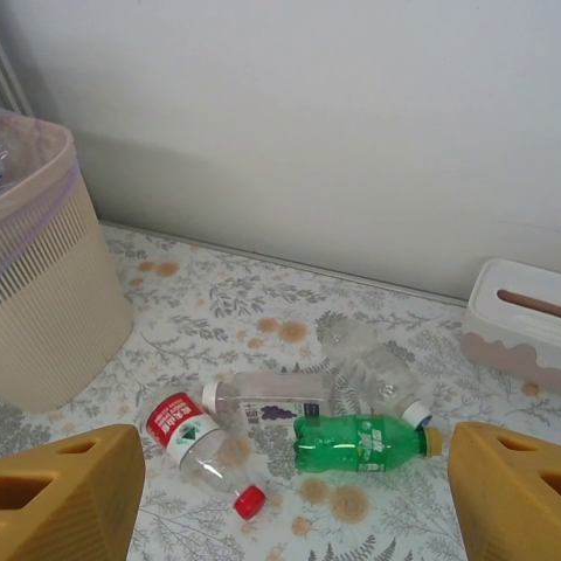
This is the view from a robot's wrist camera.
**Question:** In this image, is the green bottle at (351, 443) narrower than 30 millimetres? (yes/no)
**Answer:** No

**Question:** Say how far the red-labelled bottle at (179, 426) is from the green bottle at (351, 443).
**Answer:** 187 millimetres

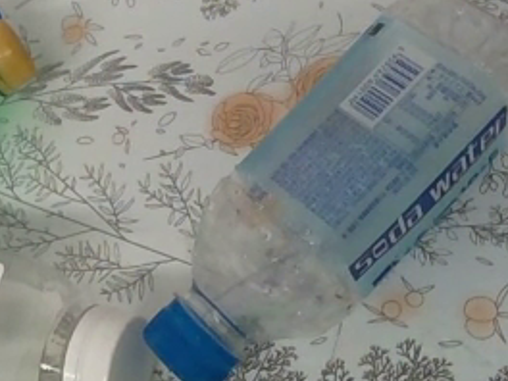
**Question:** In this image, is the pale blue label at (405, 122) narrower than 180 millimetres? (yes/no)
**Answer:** Yes

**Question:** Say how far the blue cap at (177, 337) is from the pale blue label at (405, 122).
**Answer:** 102 millimetres

